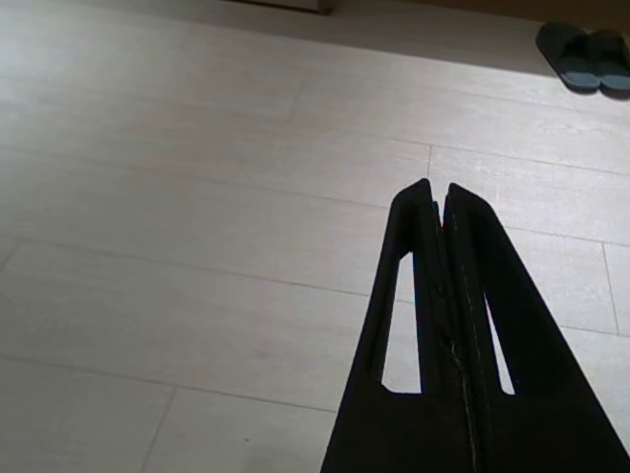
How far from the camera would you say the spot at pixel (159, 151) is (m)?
1.149 metres.
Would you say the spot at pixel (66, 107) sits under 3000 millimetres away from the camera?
Yes.
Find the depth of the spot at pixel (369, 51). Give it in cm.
141.2 centimetres.
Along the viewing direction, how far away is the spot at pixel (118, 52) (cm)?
137.1 centimetres.
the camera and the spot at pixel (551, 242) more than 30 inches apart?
Yes.
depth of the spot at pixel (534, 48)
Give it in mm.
1452 millimetres.
